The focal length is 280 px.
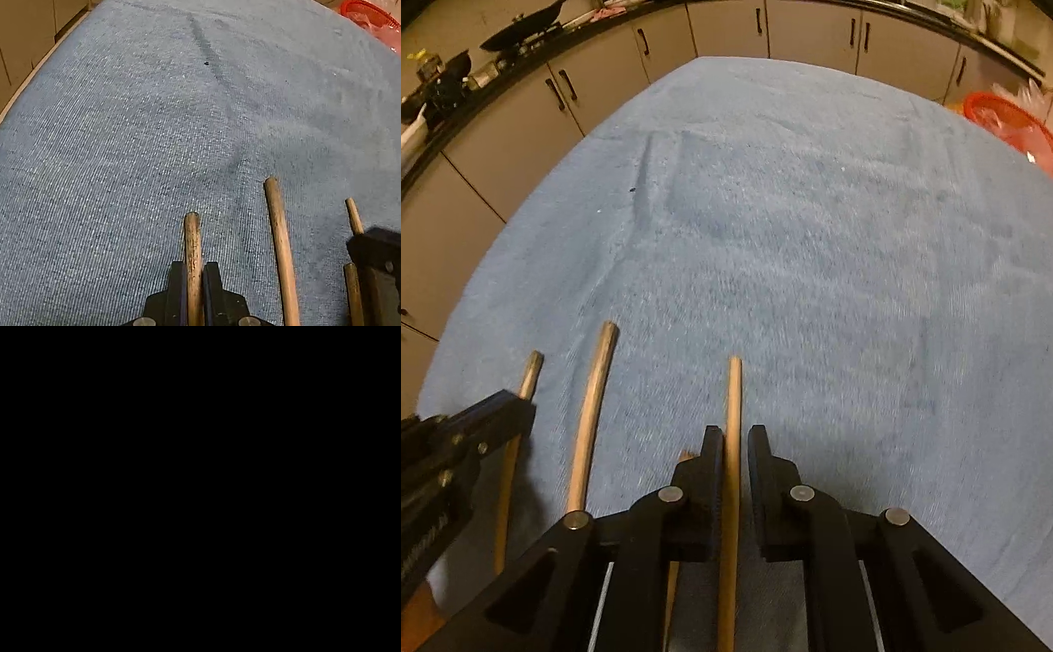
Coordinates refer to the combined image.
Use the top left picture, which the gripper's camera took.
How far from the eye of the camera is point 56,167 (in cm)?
12.9

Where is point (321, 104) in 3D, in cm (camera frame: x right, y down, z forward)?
(10.2, -5.2, 21.8)

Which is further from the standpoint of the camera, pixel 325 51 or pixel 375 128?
pixel 325 51

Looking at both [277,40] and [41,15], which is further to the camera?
[41,15]

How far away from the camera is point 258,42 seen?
24.0 centimetres

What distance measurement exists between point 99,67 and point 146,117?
0.054 meters

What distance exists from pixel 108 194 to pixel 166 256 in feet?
0.134

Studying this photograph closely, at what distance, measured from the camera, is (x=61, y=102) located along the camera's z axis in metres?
0.150

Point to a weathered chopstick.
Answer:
(192, 246)

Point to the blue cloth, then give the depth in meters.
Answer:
[144,123], 0.157 meters

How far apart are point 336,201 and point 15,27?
44.66 inches

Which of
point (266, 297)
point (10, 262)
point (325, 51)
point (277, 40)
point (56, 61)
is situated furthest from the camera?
point (325, 51)

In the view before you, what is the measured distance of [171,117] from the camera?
0.164 meters

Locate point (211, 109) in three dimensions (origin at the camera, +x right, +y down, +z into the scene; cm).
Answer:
(0.7, -3.4, 17.6)

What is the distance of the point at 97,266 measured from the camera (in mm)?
111

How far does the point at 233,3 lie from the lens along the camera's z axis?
0.275m

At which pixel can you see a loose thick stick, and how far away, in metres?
[281,251], 0.135 metres

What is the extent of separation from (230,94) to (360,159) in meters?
0.114

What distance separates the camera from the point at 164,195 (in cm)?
13.7

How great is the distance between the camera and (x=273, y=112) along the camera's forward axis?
0.192 meters
